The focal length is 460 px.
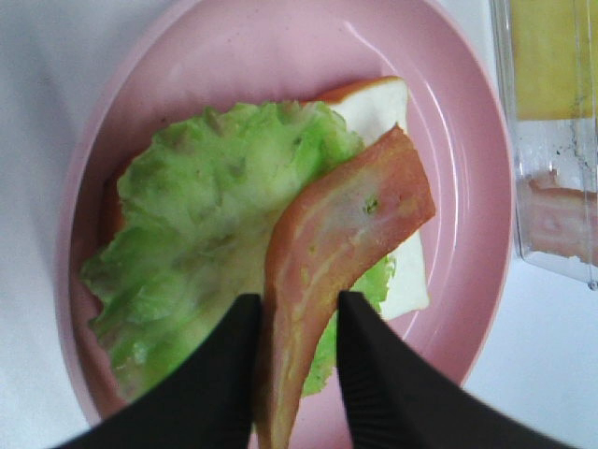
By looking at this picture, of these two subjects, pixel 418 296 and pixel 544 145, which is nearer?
pixel 418 296

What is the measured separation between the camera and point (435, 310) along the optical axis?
0.24 m

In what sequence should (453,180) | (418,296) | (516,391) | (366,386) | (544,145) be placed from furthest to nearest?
(516,391) > (544,145) > (453,180) > (418,296) > (366,386)

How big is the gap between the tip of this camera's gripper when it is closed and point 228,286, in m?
0.04

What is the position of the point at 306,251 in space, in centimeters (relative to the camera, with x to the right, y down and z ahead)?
(0.2, 1.3, 12.9)

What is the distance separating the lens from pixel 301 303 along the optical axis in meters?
0.12

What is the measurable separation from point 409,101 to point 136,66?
0.430 feet

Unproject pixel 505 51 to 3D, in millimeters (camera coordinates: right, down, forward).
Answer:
(119, -87, 267)

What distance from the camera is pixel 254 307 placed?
10.7 centimetres

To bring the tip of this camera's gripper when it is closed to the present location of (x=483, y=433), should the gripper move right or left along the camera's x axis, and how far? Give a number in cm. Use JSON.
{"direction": "right", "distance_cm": 2.5}

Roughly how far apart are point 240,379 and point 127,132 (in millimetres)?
86

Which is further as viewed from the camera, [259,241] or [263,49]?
[263,49]

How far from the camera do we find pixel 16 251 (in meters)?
0.14

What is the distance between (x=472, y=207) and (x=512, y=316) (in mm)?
117

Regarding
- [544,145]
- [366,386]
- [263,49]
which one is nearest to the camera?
[366,386]

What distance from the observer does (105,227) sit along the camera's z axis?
137mm

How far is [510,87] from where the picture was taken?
272 mm

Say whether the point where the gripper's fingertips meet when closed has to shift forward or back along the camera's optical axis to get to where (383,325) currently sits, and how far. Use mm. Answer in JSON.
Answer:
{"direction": "back", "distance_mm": 23}

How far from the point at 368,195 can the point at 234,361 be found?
9.5cm

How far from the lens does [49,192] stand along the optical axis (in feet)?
0.48

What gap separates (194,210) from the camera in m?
0.14

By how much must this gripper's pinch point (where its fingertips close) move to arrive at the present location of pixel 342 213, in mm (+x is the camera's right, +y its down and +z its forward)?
(15, -28, 32)

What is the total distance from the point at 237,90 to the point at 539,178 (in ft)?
0.65

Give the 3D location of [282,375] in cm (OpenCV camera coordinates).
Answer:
(-0.3, 3.8, 10.3)

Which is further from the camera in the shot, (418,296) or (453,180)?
(453,180)

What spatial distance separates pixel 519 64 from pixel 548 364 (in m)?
0.23

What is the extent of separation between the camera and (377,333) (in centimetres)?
9.4
